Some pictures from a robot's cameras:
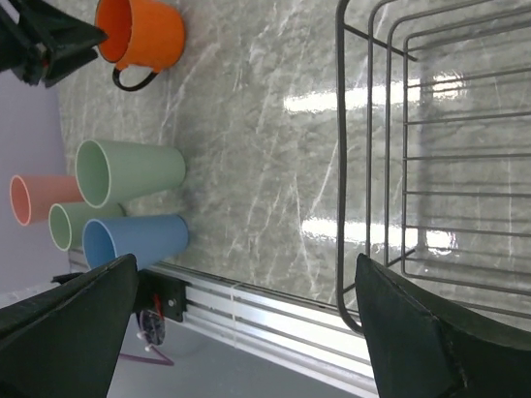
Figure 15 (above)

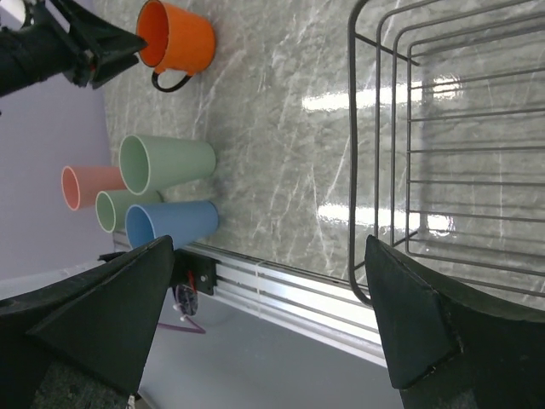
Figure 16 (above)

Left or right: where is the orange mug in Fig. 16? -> left
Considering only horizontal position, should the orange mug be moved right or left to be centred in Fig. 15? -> right
